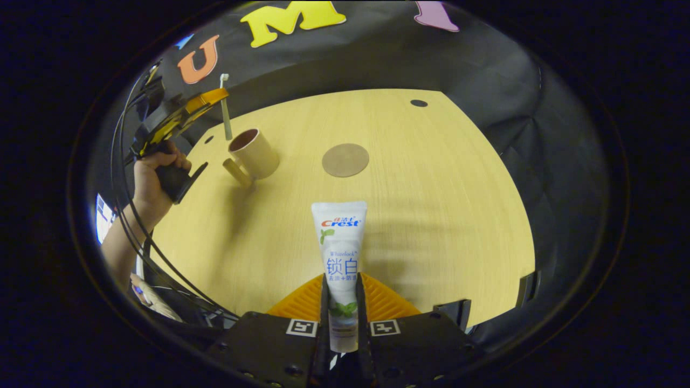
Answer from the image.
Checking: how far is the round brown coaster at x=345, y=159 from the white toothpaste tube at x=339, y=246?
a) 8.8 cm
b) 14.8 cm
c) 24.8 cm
c
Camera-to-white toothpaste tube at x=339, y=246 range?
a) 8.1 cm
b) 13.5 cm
b
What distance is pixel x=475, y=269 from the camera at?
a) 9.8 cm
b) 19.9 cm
b
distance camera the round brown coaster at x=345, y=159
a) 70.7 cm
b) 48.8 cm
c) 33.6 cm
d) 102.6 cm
c
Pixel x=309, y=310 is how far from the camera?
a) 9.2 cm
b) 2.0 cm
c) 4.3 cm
a
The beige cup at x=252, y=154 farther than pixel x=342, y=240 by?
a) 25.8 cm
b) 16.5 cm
b
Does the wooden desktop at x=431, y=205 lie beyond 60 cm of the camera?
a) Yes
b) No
b
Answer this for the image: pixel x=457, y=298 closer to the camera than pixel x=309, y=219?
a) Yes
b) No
a
